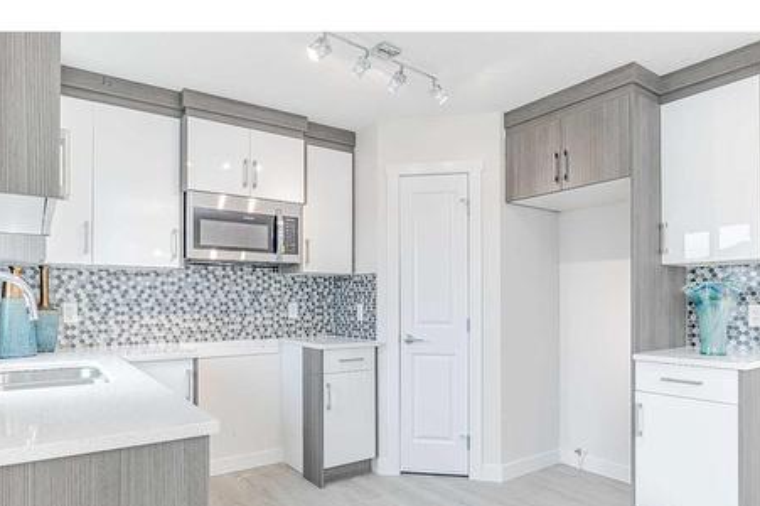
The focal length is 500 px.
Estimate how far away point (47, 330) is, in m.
2.809
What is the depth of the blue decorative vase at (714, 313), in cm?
248.2
